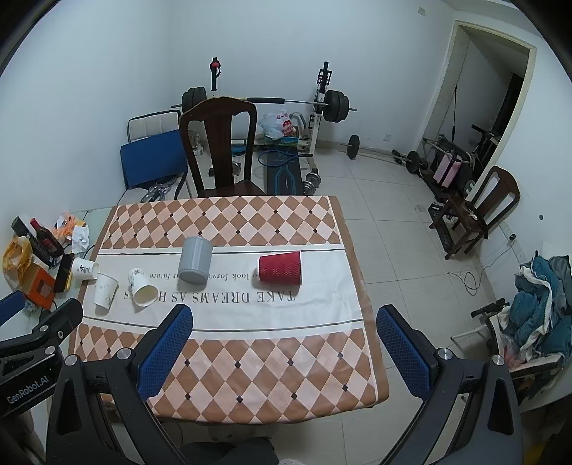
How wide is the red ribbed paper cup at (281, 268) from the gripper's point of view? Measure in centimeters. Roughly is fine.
10 cm
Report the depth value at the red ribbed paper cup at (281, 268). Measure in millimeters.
519 mm
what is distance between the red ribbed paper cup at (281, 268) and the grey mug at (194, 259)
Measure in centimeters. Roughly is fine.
21 cm
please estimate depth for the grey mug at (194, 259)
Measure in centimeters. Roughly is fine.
50 cm
